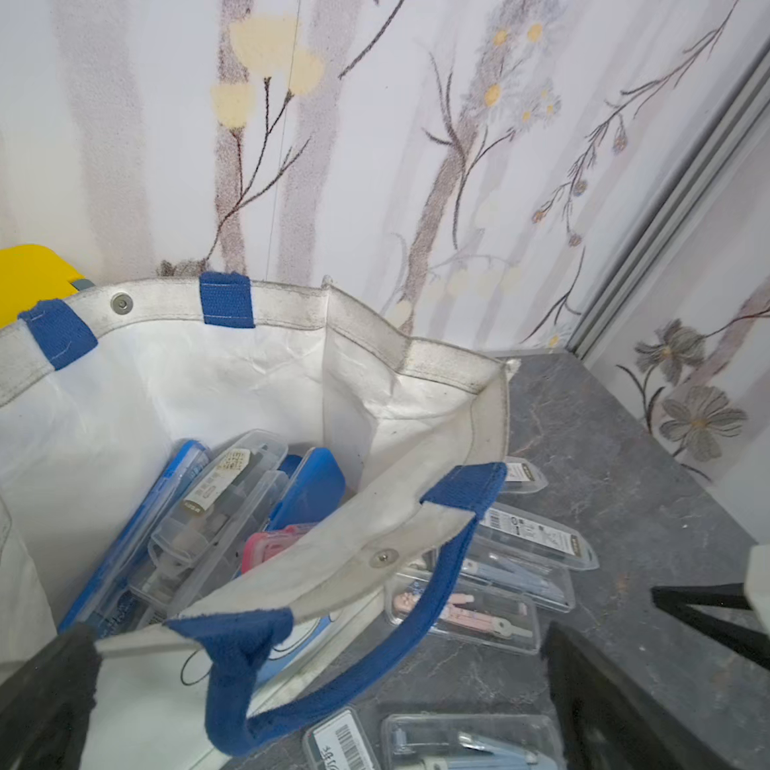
lateral gap from the fingertips to the canvas bag at <279, 303> ... 0.028 metres to the left
the canvas bag at <279, 303> forward separation from the jaw tips along the gripper's axis ... 0.237 metres
